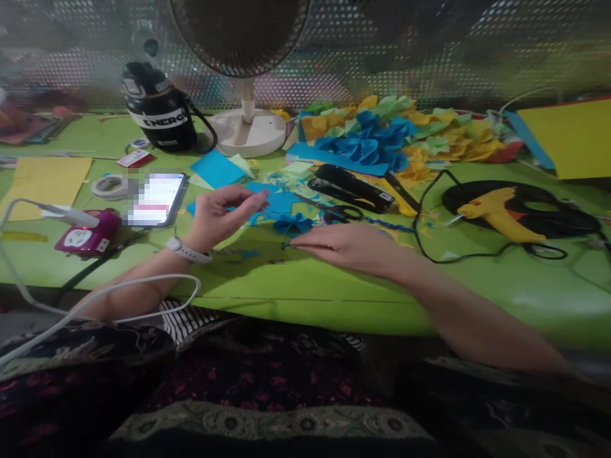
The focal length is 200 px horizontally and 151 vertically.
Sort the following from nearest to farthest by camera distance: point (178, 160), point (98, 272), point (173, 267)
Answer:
point (173, 267)
point (98, 272)
point (178, 160)

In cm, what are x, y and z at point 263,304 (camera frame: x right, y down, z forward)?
(-5.7, 13.6, 26.3)

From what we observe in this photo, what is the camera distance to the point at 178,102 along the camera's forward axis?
322mm

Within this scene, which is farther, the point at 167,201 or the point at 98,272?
the point at 167,201

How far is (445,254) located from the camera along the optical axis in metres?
0.371

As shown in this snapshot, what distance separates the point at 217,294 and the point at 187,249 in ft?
0.351

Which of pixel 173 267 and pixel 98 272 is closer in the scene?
pixel 173 267

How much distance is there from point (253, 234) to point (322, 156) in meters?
0.283

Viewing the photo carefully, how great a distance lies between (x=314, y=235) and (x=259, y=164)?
0.286 m

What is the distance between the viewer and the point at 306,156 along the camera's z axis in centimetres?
44.9

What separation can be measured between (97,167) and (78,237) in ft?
0.820

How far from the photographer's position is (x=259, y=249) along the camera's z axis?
310 millimetres

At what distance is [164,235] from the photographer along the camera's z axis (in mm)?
288

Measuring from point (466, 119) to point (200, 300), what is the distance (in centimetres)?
73.5

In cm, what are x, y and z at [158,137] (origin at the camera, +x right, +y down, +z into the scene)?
(-29.9, -25.3, 34.8)

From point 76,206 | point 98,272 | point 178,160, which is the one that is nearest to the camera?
point 98,272

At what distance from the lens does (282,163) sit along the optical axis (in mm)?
432

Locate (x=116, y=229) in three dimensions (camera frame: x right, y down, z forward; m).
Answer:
(-0.317, 0.002, 0.265)

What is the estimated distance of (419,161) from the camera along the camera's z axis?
46.3cm

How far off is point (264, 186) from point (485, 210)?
0.361 metres

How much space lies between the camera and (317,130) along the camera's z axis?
0.482m

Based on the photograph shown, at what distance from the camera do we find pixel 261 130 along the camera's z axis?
430 millimetres

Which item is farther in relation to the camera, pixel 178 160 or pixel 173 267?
pixel 178 160
